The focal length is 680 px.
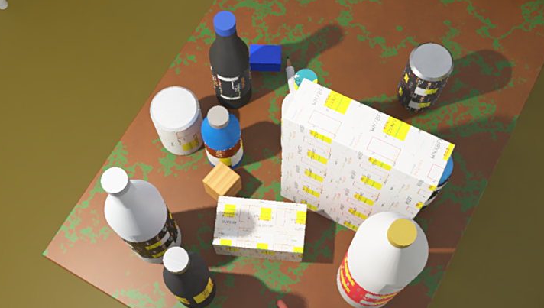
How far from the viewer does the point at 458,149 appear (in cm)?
110.3

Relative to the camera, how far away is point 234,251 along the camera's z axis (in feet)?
3.336

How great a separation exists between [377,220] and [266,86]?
0.413 m

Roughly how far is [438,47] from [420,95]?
0.258 feet

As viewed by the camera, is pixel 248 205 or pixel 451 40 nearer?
pixel 248 205

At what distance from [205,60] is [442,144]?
51.9 centimetres

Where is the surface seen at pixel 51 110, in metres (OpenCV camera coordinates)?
(-0.592, -0.117, 1.808)

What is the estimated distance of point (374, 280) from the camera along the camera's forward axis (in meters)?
0.801

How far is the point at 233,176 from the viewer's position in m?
1.026

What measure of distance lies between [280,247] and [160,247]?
17.0 centimetres

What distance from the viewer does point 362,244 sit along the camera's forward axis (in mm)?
798

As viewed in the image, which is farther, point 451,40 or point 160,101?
point 451,40

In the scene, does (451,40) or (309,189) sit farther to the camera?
(451,40)

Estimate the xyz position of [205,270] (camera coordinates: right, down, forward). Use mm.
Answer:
(-87, 153, 893)

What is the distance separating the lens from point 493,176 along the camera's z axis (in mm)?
1740

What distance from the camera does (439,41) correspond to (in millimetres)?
1171

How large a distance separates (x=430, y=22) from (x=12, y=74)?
3.897 feet

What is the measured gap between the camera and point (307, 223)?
3.483 ft

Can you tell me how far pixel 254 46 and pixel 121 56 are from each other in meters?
0.826

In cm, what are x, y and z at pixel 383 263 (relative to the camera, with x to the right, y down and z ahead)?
(12.7, 12.4, 77.7)

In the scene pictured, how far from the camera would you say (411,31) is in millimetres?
1178
